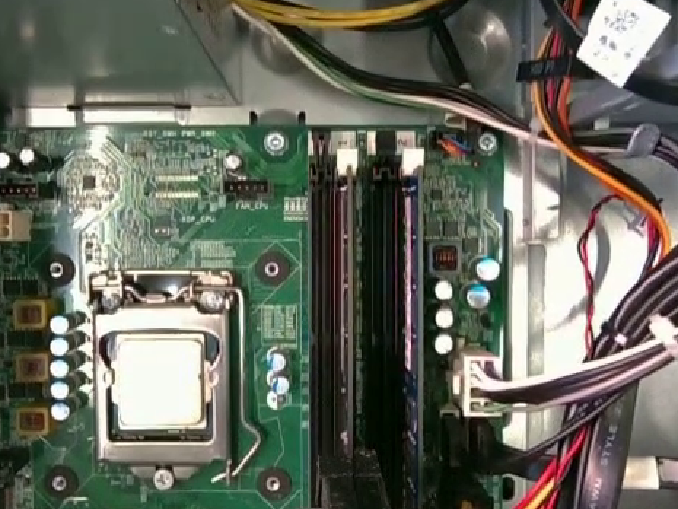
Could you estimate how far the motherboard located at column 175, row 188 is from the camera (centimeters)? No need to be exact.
20 centimeters

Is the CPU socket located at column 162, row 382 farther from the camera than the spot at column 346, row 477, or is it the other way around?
the CPU socket located at column 162, row 382

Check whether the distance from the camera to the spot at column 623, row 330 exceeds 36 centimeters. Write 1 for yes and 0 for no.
0

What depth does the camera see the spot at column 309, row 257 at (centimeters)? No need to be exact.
20 centimeters

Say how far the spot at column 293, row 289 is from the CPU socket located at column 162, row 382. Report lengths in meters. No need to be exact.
0.05 meters

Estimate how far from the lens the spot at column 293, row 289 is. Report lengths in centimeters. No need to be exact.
20 centimeters

